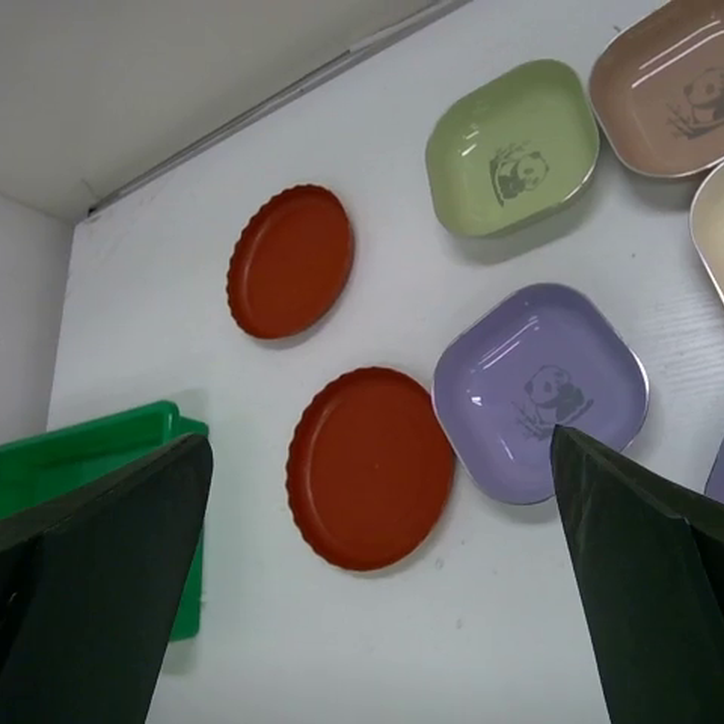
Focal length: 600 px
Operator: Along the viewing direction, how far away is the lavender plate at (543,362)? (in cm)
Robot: About 45.6 cm
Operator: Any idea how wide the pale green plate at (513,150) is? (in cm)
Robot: About 14.2 cm
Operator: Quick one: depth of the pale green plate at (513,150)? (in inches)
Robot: About 20.4 in
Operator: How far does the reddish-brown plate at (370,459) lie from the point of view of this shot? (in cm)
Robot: About 52.3 cm
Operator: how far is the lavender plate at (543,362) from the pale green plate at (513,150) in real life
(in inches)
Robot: About 7.7 in
